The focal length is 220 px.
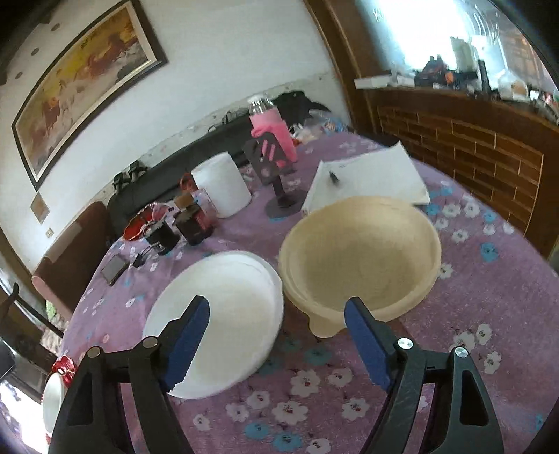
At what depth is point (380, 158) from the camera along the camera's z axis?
333 millimetres

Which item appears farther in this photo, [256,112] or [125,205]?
[125,205]

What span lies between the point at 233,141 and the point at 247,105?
1.221 feet

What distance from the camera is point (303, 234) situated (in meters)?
0.218

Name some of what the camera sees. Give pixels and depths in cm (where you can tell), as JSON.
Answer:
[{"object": "white plate", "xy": [231, 307], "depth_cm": 21.1}, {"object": "beige bowl", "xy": [363, 255], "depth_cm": 21.8}, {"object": "pink-sleeved bottle", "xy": [274, 129]}, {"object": "white tub", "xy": [222, 189], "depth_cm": 37.2}, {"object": "phone stand", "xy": [276, 168], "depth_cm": 32.6}, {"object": "dark jar", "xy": [194, 220], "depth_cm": 35.3}]

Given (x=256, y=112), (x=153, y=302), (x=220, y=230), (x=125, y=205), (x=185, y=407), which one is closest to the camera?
(x=185, y=407)

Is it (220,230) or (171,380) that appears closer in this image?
(171,380)

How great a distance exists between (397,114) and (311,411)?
118.8 centimetres

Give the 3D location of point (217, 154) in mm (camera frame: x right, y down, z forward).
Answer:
(-395, -580, 1317)

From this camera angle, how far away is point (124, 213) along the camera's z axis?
4.372ft

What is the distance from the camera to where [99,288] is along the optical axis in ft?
1.364

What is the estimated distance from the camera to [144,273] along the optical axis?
0.376 metres

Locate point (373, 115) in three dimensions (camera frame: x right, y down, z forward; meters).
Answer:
(0.611, -0.791, 1.080)

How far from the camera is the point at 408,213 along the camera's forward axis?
18.4 centimetres

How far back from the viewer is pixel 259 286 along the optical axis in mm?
199

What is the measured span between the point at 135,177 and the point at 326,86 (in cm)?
165.9

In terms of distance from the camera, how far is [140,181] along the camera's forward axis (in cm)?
133.2

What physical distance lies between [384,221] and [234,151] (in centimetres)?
130.7
